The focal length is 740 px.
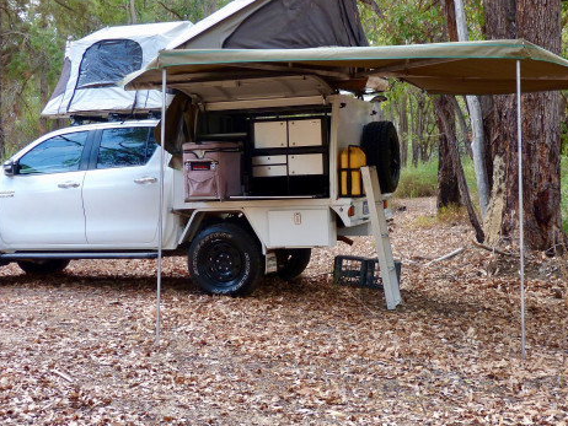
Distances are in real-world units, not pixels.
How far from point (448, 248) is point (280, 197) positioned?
14.7ft

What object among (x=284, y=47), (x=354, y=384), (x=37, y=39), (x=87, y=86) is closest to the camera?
(x=354, y=384)

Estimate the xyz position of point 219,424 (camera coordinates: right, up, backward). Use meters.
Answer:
(-0.38, -1.24, -4.34)

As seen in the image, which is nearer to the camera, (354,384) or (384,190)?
(354,384)

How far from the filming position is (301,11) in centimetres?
730

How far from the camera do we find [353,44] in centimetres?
815

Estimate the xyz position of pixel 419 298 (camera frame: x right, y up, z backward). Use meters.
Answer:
(1.42, -0.90, -7.71)

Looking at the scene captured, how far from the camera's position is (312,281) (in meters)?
8.73

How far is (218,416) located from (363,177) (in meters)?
3.17

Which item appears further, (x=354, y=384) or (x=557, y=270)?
(x=557, y=270)

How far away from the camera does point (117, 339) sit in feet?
19.9

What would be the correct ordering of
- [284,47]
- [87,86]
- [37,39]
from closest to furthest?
[284,47], [87,86], [37,39]

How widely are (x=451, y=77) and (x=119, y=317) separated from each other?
382 cm

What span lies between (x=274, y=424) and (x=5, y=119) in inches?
814

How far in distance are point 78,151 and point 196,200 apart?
1.66 m

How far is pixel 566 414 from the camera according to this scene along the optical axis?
444 cm

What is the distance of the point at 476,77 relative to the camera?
682cm

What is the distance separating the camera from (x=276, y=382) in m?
5.09

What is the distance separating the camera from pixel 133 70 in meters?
8.98

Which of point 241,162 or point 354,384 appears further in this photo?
point 241,162

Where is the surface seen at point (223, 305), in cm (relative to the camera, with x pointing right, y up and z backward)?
(-59, -89, -718)

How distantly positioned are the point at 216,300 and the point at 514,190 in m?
3.76

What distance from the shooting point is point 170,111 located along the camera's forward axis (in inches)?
291
